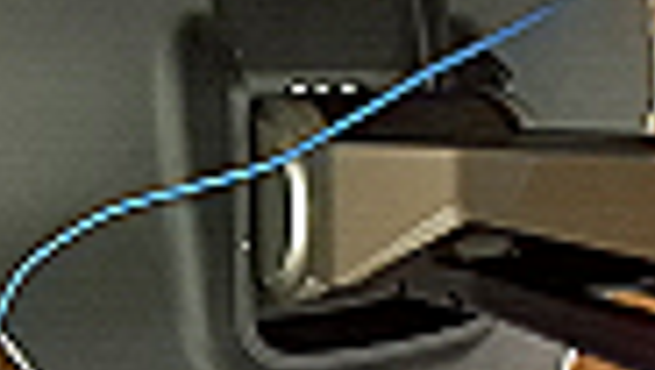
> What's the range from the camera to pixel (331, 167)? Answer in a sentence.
In this image, the depth of pixel (331, 167) is roughly 324 mm.
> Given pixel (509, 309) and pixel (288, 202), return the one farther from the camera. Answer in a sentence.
In this photo, of pixel (509, 309) and pixel (288, 202), the more distant one is pixel (288, 202).
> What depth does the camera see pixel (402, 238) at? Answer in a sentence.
In camera coordinates, pixel (402, 238) has a depth of 295 mm.
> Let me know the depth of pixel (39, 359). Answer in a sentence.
Pixel (39, 359) sits 353 mm from the camera.
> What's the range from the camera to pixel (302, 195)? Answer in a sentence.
The distance between the lens and pixel (302, 195) is 339 mm.
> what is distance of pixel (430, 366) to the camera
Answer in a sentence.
The range from the camera to pixel (430, 366) is 494 mm.
